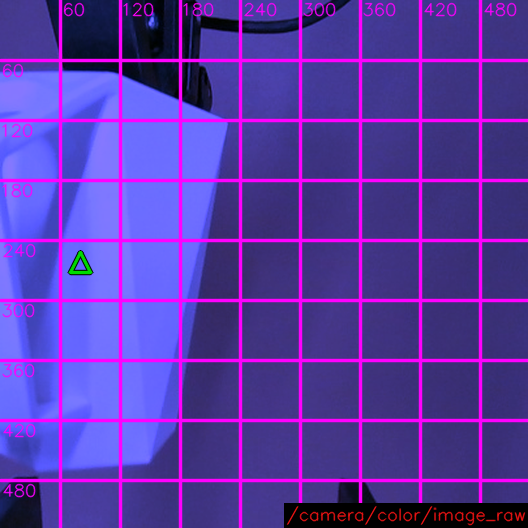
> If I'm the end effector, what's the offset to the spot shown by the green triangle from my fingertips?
40 millimeters to the left, 80 millimeters up and 25 millimeters forward, relative to the hand.
